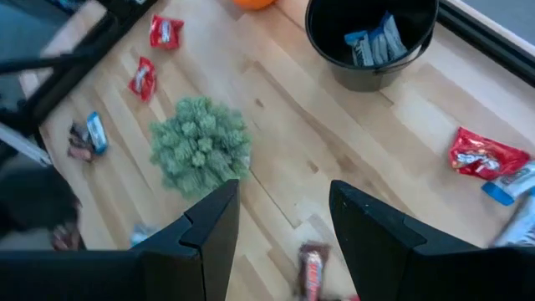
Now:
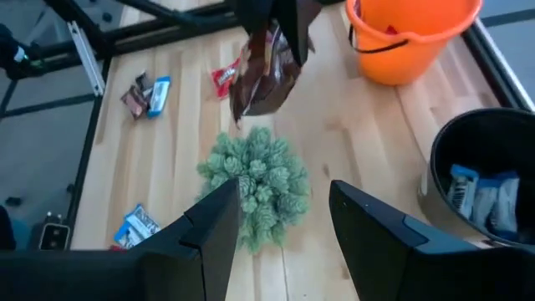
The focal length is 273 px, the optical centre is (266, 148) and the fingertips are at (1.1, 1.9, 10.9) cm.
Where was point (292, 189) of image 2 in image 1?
[227, 128]
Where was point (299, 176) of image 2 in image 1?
[225, 116]
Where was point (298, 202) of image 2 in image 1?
[235, 134]
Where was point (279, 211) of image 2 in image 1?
[228, 151]
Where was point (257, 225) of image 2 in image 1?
[217, 170]
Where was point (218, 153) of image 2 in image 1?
[155, 137]
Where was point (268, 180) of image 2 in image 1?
[202, 132]
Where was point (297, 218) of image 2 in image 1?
[245, 148]
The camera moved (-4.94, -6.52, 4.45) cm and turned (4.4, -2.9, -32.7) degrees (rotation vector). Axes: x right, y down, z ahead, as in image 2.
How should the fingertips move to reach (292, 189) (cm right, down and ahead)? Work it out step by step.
Match in image 1: (227, 128)
Lens distortion: small
Without the rotation = (227, 128) rotated by (-4.4, 2.9, 32.7) degrees = (251, 134)
Parallax in y = 134 - 189 = -55 px
Pixels from centre = 134 - 148 = -14 px
Depth = (focal length * move down - pixels from centre * move ahead) / parallax = (273 * (-6.52) - (-14) * 4.45) / (-55) = (-1779.96 - (-62.3)) / (-55) = -1717.66 / (-55) = 31.2 cm
Right of the camera = (x - centre x) * depth / focal length = (292 - 266) * 31.2 / 273 = 3.0 cm
Down from the camera = (y - centre y) * depth / focal length = (189 - 148) * 31.2 / 273 = 4.7 cm
Offset = (right, down, depth) - fingertips = (3.0, 4.7, 31.2) - (1.1, 1.9, 10.9) = (1.9, 2.8, 20.3) cm
Between the fingers? no
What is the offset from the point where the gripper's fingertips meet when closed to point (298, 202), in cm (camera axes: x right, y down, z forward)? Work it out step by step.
Match in image 1: (235, 134)
Lens distortion: small
Without the rotation = (235, 134) rotated by (-4.4, 2.9, 32.7) degrees = (255, 143)
Parallax in y = 143 - 202 = -59 px
Pixels from centre = 143 - 148 = -5 px
Depth = (focal length * move down - pixels from centre * move ahead) / parallax = (273 * (-6.52) - (-5) * 4.45) / (-59) = (-1779.96 - (-22.25)) / (-59) = -1757.71 / (-59) = 29.8 cm
Right of the camera = (x - centre x) * depth / focal length = (298 - 266) * 29.8 / 273 = 3.5 cm
Down from the camera = (y - centre y) * depth / focal length = (202 - 148) * 29.8 / 273 = 5.9 cm
Offset = (right, down, depth) - fingertips = (3.5, 5.9, 29.8) - (1.1, 1.9, 10.9) = (2.4, 4.0, 18.9) cm
Between the fingers? no
